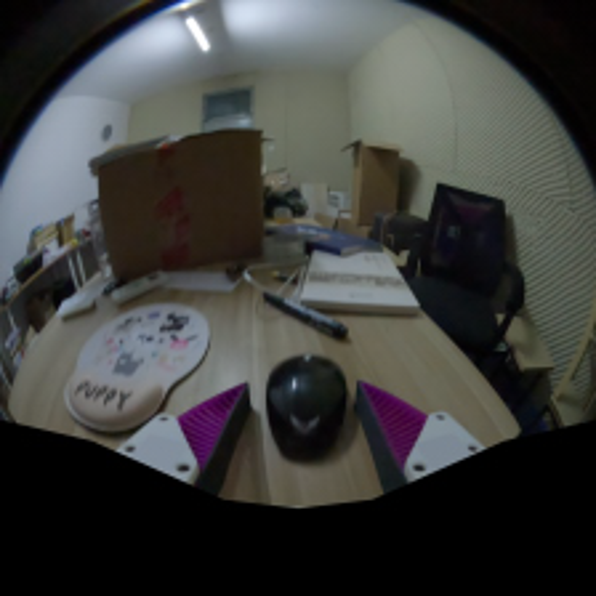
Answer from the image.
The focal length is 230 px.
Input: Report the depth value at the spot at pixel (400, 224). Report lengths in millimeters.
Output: about 1554 millimeters
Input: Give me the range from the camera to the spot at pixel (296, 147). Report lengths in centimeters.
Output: about 314.2 centimeters
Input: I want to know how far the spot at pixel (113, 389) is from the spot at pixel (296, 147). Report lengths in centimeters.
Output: about 387.2 centimeters
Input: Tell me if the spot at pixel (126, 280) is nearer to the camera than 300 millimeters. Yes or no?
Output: no
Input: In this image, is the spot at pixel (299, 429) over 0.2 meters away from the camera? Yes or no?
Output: no
